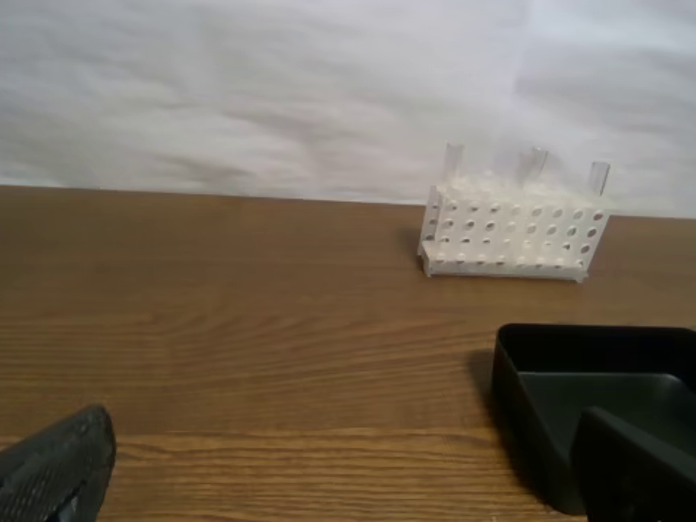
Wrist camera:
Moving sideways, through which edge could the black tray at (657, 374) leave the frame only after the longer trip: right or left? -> left
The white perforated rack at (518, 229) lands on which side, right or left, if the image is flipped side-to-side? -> left
